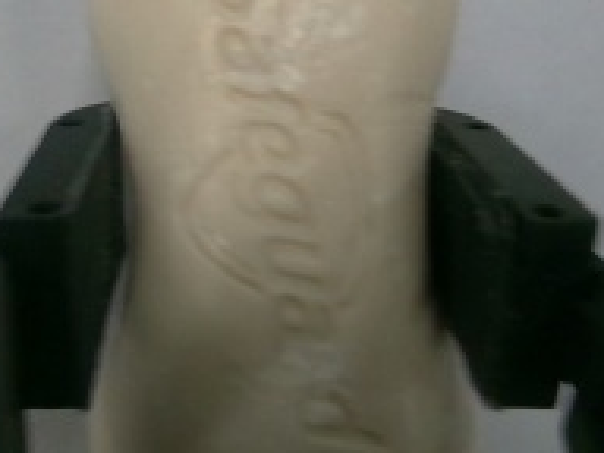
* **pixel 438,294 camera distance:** 4 inches
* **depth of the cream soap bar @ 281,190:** 3 inches
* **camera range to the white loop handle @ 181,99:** no white loop handle visible
